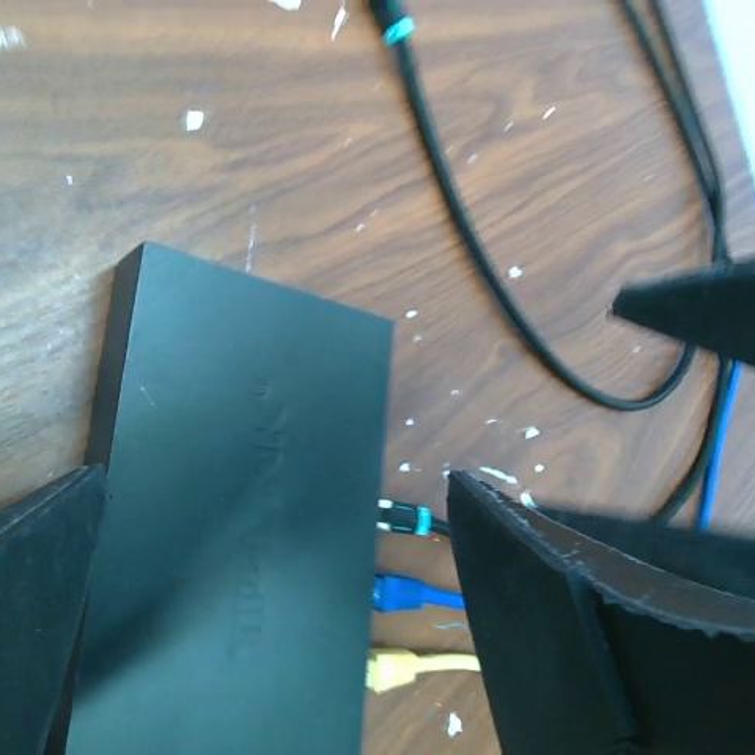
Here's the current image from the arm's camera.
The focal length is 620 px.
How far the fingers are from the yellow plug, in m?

~0.121 metres.

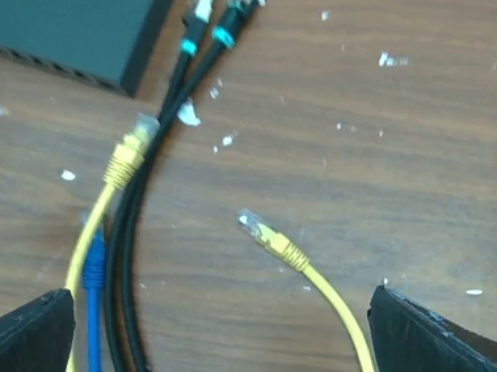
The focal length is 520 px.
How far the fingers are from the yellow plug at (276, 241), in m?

~0.124 metres.

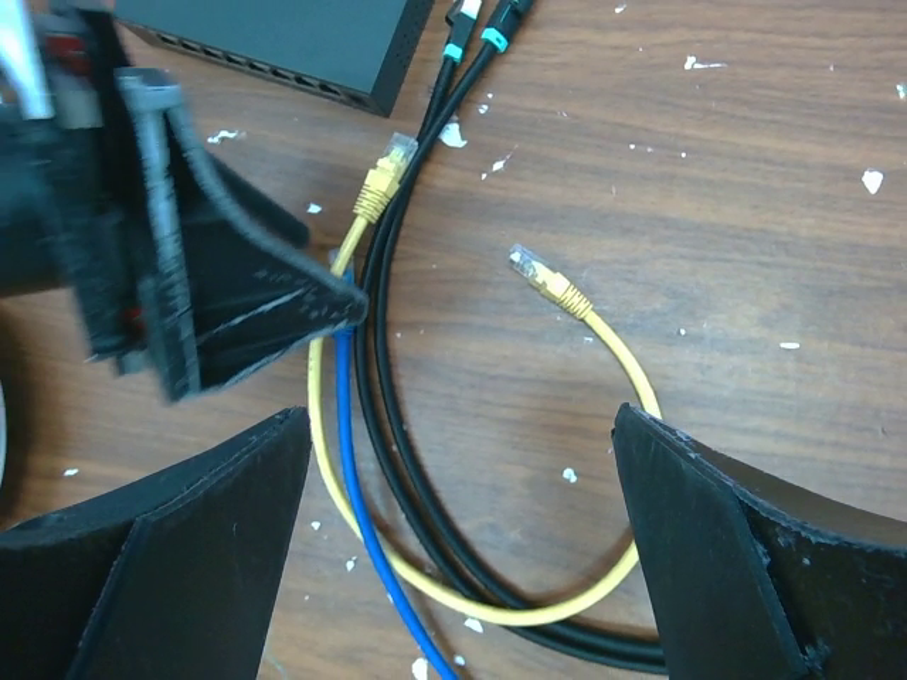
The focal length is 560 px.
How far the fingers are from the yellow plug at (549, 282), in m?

~0.117 metres.

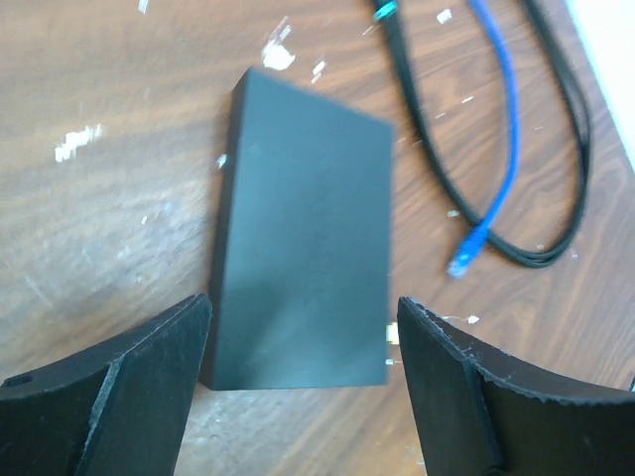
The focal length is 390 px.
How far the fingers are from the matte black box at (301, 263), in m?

~0.051 metres.

